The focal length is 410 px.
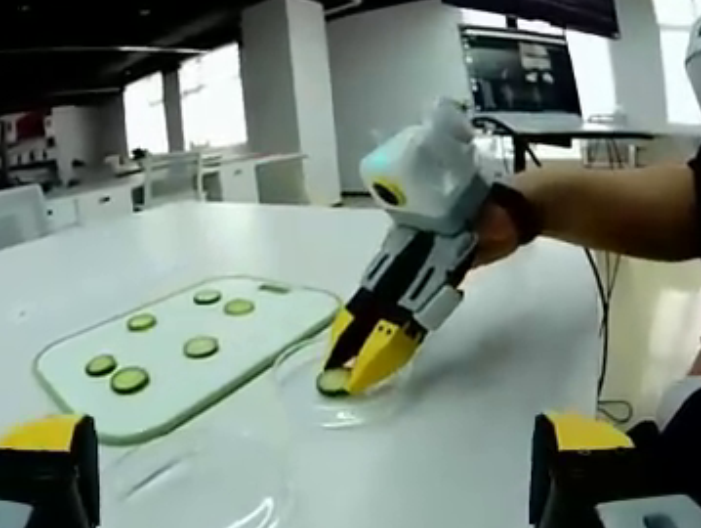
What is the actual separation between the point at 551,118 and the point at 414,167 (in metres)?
0.80

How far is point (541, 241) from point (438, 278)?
400 millimetres

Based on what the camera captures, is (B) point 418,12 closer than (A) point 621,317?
No

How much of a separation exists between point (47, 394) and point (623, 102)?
4.94m

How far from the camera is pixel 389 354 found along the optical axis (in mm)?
274

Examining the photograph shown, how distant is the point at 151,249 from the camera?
2.366ft

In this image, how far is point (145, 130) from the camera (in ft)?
17.22

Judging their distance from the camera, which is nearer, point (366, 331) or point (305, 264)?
point (366, 331)

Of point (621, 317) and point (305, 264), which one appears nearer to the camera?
point (305, 264)

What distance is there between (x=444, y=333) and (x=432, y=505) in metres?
0.20

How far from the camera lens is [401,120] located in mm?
4799

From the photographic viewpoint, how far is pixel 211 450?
232mm

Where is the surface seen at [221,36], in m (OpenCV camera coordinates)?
(-1.704, -3.043, 4.756)

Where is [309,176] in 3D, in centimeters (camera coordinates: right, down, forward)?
(-45.1, -96.0, 449.4)

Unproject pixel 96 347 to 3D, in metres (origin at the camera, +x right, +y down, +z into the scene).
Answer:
(-0.243, 0.087, 0.342)

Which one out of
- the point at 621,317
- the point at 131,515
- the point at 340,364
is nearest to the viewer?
the point at 131,515

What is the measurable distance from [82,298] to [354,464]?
1.488 ft

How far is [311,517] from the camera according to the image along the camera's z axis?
18.5 cm

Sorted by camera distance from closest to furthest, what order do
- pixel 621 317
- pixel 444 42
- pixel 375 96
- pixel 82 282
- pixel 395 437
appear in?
1. pixel 395 437
2. pixel 82 282
3. pixel 621 317
4. pixel 444 42
5. pixel 375 96

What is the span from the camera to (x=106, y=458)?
0.21m

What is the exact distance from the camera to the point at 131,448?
0.739ft

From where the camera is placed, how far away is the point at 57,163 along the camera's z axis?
436.5cm

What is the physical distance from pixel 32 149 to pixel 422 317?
5795mm
